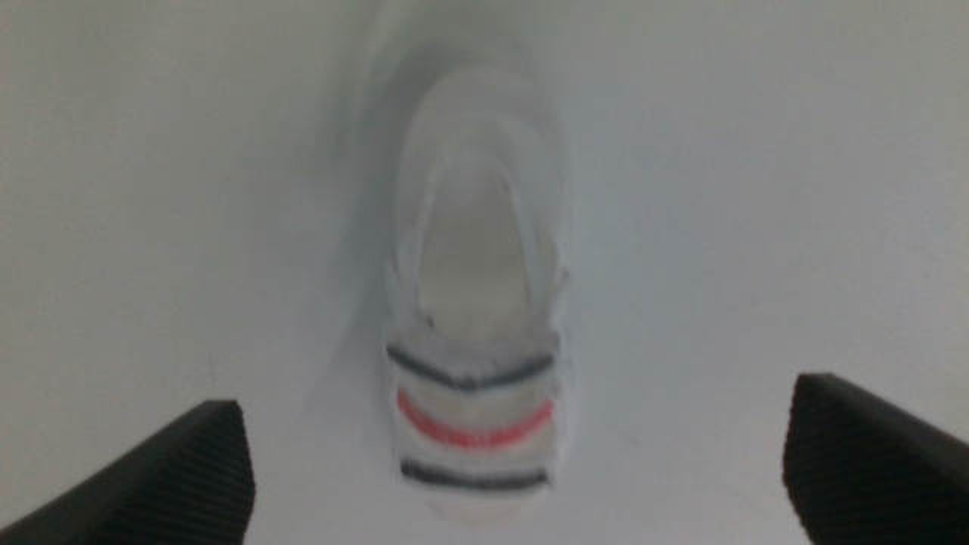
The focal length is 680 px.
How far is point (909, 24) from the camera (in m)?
0.172
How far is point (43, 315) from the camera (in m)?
0.217
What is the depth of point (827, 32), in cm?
17.3
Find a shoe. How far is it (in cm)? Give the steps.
Pixel: (479, 364)
Edge pixels: (389, 295), (563, 293)
Apparent size = √((563 − 389)² + (295 − 293)²) = 174 px
Actual size ≈ 5.0 cm
Depth = focal length × actual size / apparent size = 680 × 5.0 / 174 = 19.5 cm
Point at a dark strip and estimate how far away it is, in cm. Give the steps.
Pixel: (432, 476)
Edge pixels: (401, 471), (547, 484)
Apparent size = √((547 − 401)² + (484 − 471)²) = 147 px
Actual size ≈ 4.2 cm
Depth = focal length × actual size / apparent size = 680 × 4.2 / 147 = 19.4 cm
